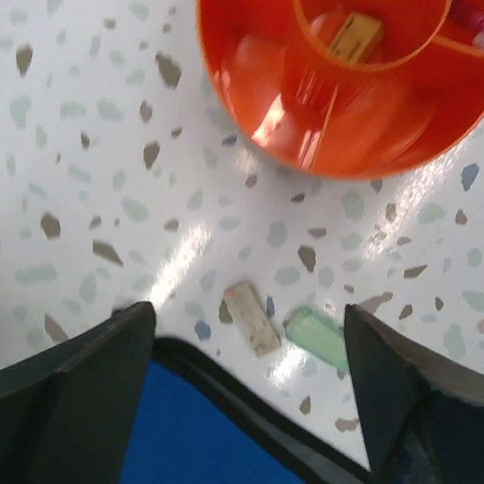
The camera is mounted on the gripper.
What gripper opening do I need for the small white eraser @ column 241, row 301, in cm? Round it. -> 2
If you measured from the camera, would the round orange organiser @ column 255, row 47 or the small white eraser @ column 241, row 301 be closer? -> round orange organiser
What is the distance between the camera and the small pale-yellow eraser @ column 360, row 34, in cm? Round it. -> 22
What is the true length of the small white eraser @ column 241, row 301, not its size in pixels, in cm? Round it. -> 6
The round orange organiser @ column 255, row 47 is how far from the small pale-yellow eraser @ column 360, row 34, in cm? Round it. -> 6
